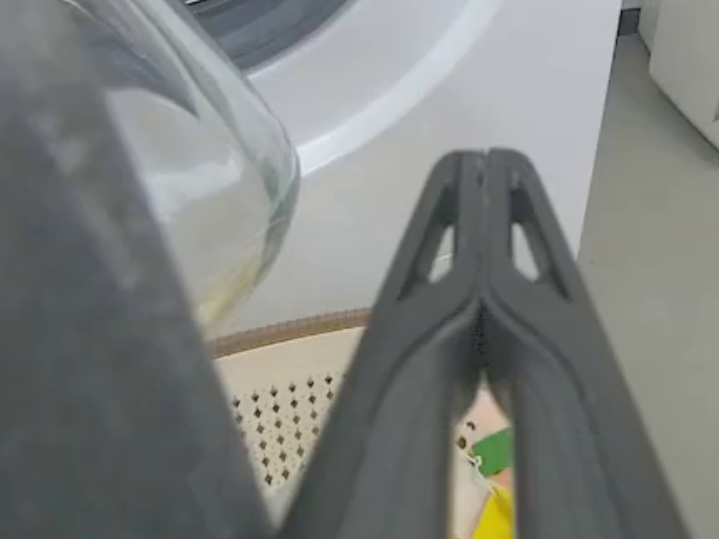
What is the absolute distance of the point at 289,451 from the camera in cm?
61.1

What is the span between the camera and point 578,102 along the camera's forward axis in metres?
0.561

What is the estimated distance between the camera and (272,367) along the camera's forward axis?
0.599m

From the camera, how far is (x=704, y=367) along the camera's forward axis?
72.7 centimetres

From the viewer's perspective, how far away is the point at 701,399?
0.701m

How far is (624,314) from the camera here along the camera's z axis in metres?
0.771

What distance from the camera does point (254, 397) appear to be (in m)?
0.605

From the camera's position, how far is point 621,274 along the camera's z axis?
0.813 m

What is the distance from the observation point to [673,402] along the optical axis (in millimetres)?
702
